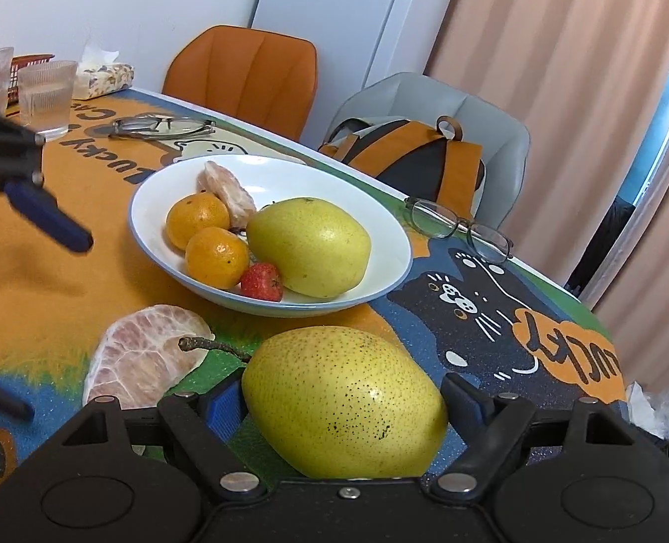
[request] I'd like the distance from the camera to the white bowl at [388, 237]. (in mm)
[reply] 287
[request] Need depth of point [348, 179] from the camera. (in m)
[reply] 0.465
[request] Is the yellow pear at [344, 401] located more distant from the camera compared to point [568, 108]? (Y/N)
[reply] N
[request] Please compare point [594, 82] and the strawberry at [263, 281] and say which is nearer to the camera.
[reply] strawberry at [263, 281]
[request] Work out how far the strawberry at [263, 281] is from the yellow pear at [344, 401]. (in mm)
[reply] 117
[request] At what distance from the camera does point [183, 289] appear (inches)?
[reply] 8.9
